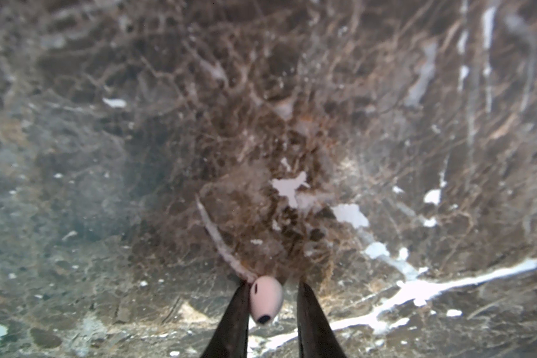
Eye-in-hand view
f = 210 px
<question>Estimate the pale earbud located at 266,288's real width, not how big it looks in the image.</question>
<answer>13 mm</answer>
